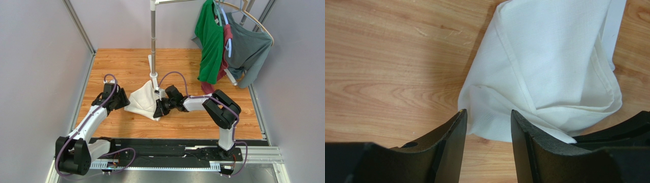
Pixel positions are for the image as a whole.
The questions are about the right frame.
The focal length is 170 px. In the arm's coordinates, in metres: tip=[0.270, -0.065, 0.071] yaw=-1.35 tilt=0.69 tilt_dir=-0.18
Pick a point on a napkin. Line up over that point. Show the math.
Napkin: at (550, 69)
Where the gripper would land: (477, 99)
Offset right in the picture ≈ 0.110 m
Offset up in the picture ≈ 0.032 m
Picture right, in the arm's axes = (cos(yaw), sin(yaw)) = (cos(-1.35), sin(-1.35)) = (0.219, -0.976)
Picture up, in the arm's axes = (-sin(yaw), cos(yaw)) = (0.976, 0.219)
Move = offset right * picture right + offset up * picture up = 0.110 * (0.219, -0.976) + 0.032 * (0.976, 0.219) = (0.055, -0.100) m
Target = tip + move = (0.270, -0.065) + (0.055, -0.100) = (0.325, -0.165) m
Distance to move = sqrt(0.055^2 + (-0.100)^2) = 0.114 m
Lined up to begin with (within 0.02 m)? 0.114 >= 0.02, so no
